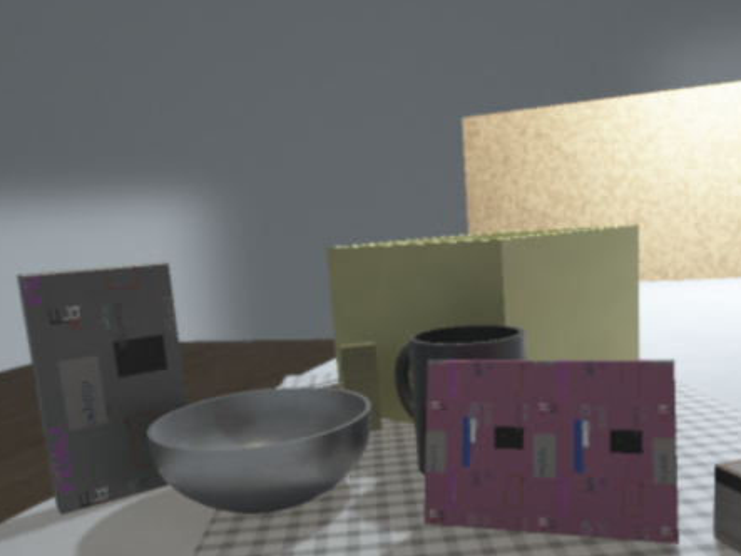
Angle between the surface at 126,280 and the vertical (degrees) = 0
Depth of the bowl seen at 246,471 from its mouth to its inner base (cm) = 4
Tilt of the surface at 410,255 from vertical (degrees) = 0
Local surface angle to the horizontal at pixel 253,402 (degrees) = 86
